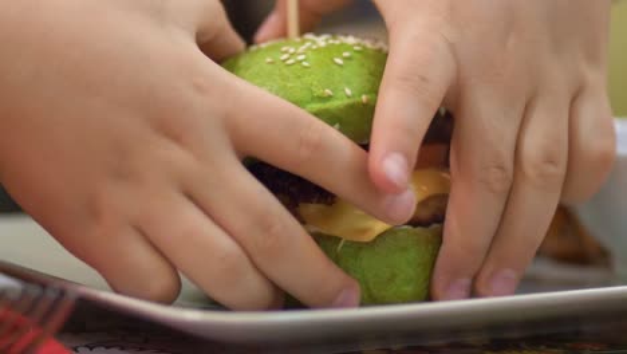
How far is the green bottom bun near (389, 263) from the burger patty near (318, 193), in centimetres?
Roughly 2.8 centimetres.
